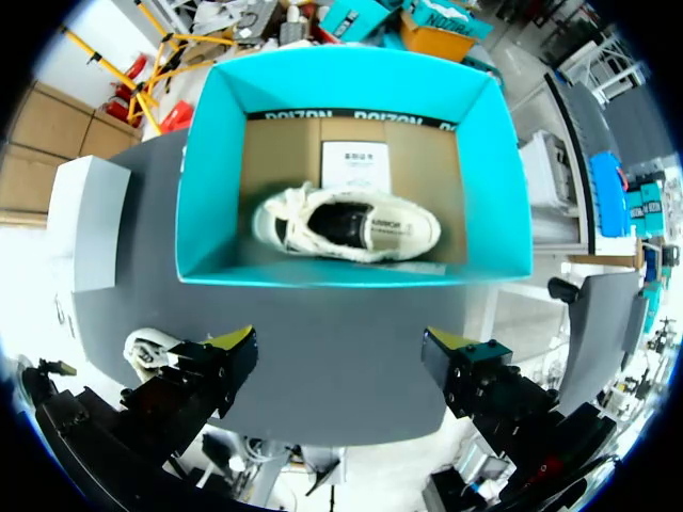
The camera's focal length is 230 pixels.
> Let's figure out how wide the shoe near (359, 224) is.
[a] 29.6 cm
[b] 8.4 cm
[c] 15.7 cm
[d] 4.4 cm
b
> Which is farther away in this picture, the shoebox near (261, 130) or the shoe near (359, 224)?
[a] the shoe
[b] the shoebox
b
